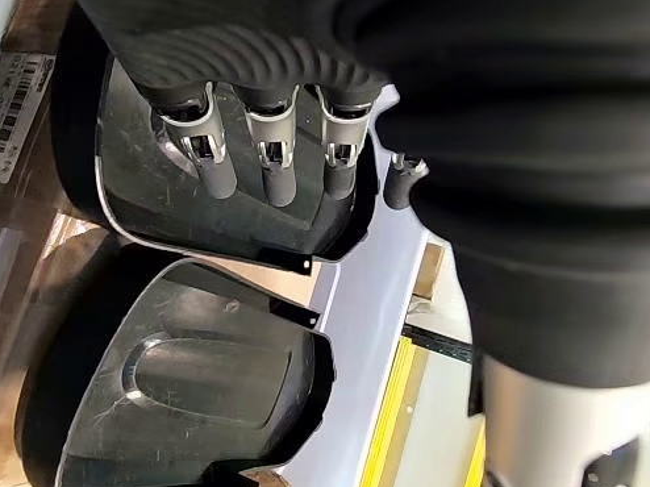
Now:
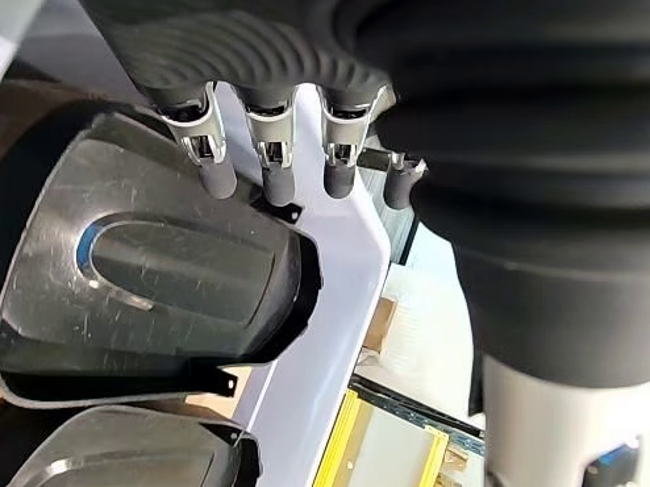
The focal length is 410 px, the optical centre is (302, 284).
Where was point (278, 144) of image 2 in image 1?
on the gripper
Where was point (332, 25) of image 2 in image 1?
on the gripper
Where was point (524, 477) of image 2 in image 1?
on the gripper
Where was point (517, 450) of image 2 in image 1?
on the gripper
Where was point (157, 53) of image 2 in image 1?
on the gripper
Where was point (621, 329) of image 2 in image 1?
on the gripper
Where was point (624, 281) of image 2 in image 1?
on the gripper
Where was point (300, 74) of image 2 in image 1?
on the gripper
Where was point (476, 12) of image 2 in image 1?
on the gripper
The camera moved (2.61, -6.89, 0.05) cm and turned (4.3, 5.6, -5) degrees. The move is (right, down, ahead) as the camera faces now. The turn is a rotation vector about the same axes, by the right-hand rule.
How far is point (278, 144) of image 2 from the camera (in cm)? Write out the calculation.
Same point in image 1: it moves with the camera, so can't triangulate
Estimated depth ≈ 15.8 cm
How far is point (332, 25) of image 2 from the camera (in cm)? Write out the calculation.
Same point in image 1: it moves with the camera, so can't triangulate
Estimated depth ≈ 6.1 cm
